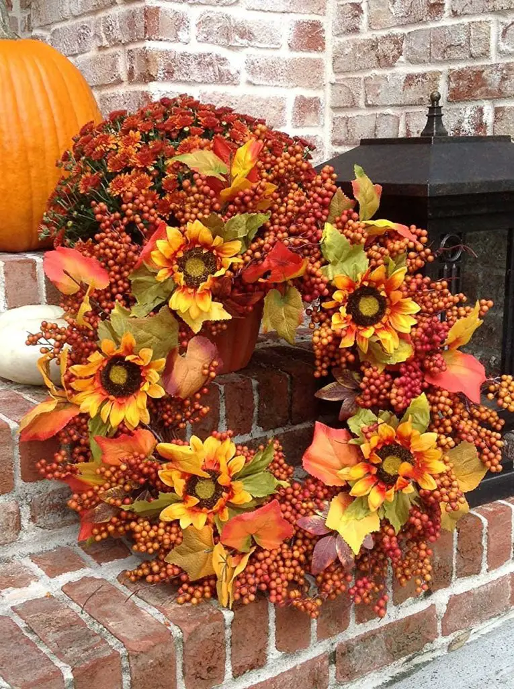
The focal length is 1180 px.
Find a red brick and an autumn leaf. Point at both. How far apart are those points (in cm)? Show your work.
Red brick: at (180, 66), depth ≈ 234.5 cm
Autumn leaf: at (257, 528), depth ≈ 156.1 cm
Offset across the image ≈ 80.9 cm
Depth offset = 234.5 - 156.1 = 78.4 cm
Distance = √(offset across the image² + depth offset²) = √(80.9² + 78.4²) = 112.7 cm
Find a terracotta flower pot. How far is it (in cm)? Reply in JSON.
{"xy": [238, 340], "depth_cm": 187.2}
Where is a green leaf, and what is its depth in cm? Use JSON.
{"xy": [283, 313], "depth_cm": 169.3}
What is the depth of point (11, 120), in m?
2.141
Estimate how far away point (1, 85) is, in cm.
215.2
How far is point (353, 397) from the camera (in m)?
1.691
